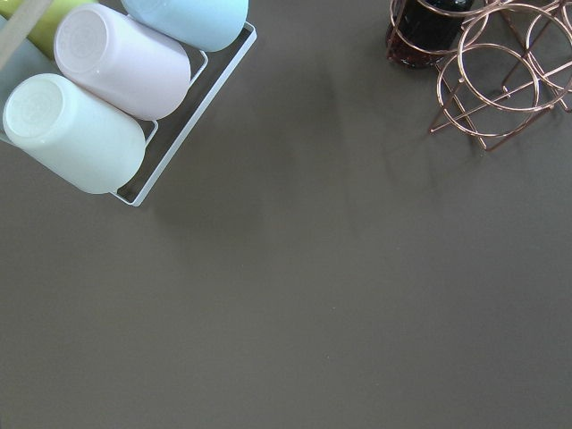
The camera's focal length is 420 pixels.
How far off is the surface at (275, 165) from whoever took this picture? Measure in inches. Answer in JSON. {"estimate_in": 17.1}
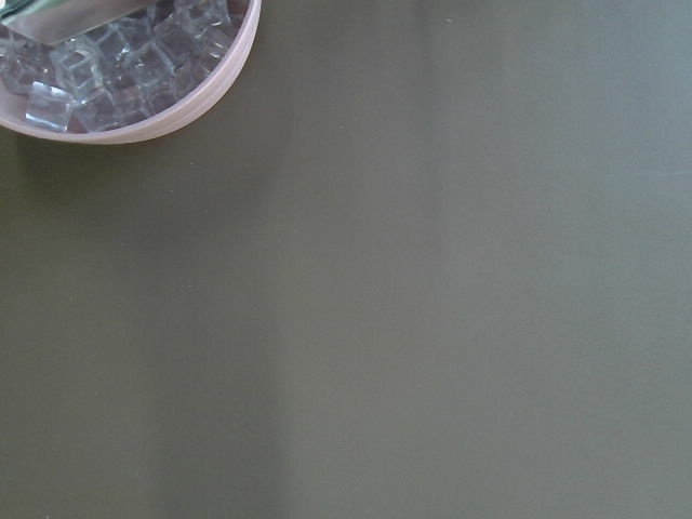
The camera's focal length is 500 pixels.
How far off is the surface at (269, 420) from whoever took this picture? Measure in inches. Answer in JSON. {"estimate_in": 14.0}
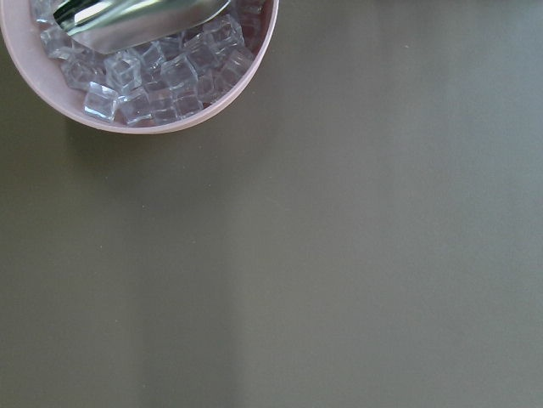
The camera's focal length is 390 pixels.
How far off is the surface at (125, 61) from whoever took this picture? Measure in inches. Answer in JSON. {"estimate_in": 12.1}
